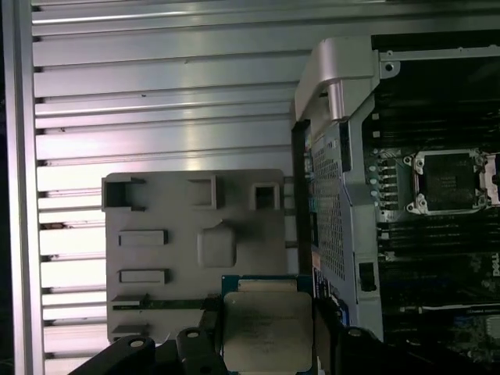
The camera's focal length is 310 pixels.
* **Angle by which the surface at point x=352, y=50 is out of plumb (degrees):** 86
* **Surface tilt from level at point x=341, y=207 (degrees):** 90
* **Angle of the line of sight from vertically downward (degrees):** 3
